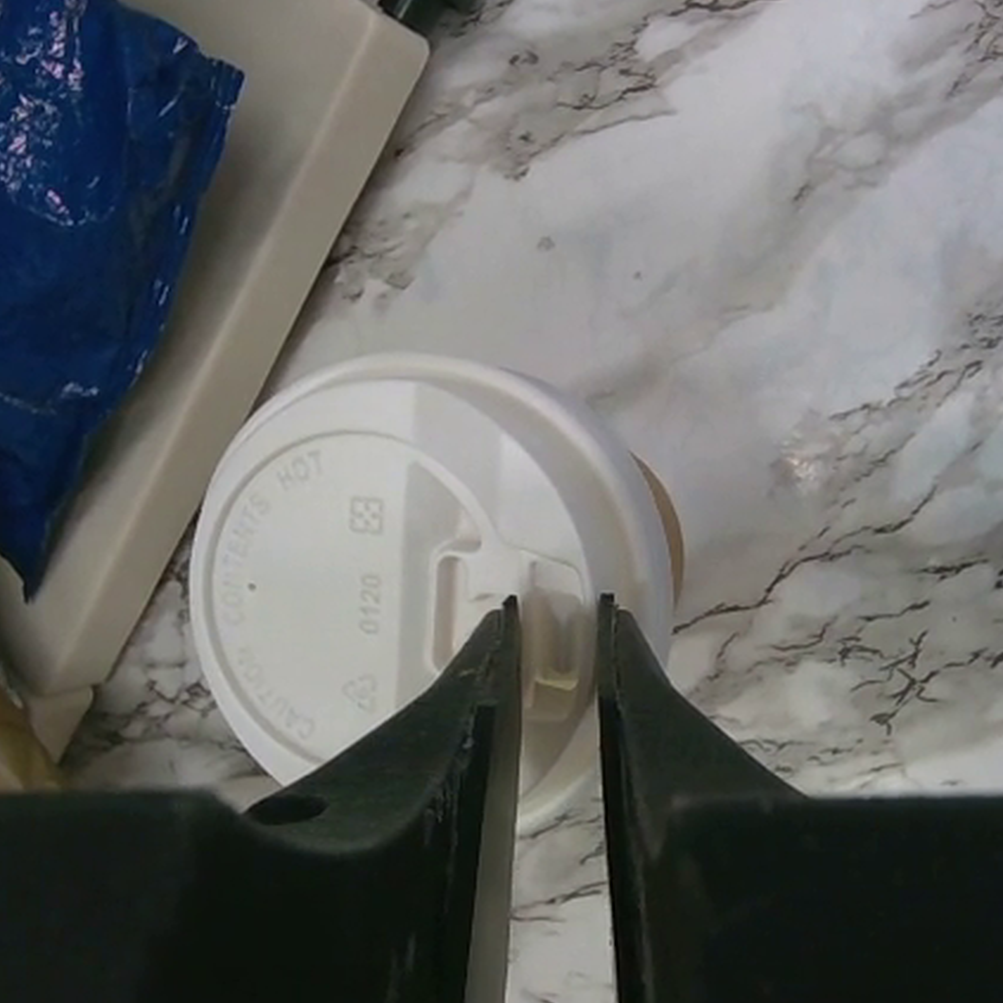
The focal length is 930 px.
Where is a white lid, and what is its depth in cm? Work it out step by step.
Position in the image: (371, 558)
Edges: (196, 537), (671, 630)
Size in pixels = √((671 - 196)² + (630 - 537)²) = 484 px
True size ≈ 8.6 cm
Depth = focal length · true size / size in pixels = 930 · 8.6 / 484 = 16.5 cm
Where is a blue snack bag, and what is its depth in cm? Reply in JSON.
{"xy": [3, 226], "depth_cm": 20.3}
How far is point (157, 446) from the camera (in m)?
0.26
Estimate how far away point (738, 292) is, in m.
0.24
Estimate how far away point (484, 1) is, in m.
0.26
